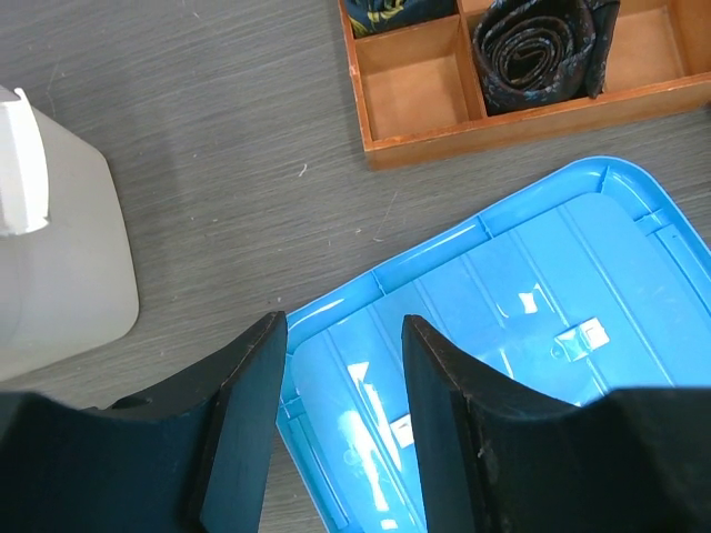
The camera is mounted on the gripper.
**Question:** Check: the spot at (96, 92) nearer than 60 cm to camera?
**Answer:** yes

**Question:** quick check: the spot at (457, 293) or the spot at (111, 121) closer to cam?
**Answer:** the spot at (457, 293)

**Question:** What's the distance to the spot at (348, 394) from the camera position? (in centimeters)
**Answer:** 34.0 cm

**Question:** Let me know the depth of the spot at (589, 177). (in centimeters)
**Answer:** 33.4 cm

